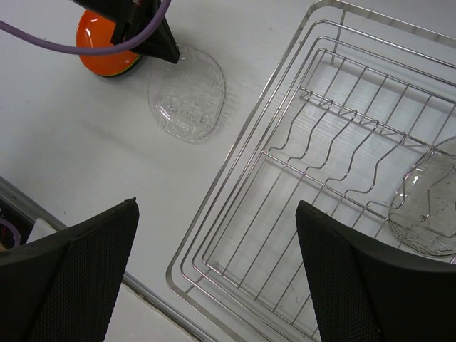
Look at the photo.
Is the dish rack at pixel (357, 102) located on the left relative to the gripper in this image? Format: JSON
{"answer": false}
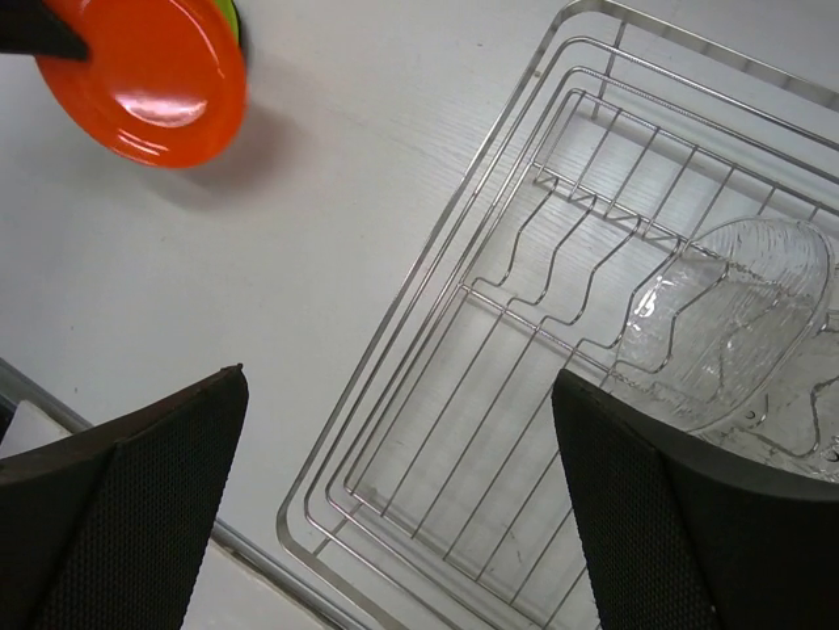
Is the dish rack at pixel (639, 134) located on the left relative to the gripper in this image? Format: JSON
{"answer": false}
